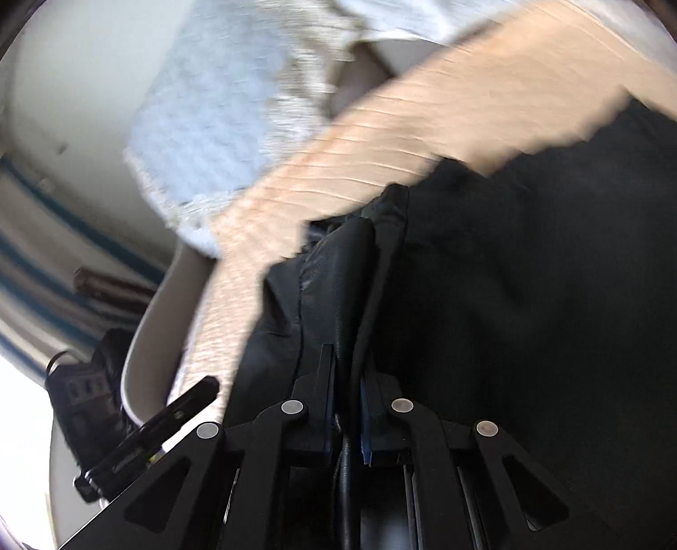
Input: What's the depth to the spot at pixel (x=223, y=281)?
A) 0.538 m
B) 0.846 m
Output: A)
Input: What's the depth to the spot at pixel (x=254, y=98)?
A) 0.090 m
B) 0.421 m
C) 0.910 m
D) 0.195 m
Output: B)
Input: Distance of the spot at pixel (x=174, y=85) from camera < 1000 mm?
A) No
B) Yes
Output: B)
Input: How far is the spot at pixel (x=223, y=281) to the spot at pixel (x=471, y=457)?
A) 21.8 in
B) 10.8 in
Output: A)
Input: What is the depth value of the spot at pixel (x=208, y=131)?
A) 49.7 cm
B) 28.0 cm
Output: A)
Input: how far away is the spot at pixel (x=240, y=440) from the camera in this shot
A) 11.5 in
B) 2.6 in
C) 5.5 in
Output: B)
